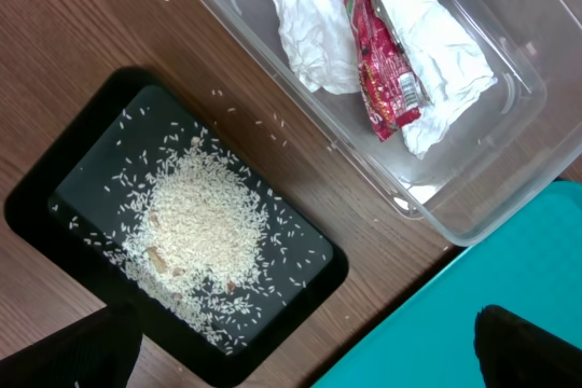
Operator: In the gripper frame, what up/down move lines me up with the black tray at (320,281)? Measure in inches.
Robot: 6.7 inches down.
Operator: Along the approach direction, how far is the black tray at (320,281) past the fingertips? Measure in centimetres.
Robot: 21.8 centimetres.
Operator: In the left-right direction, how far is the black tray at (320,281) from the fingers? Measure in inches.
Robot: 0.4 inches to the right.
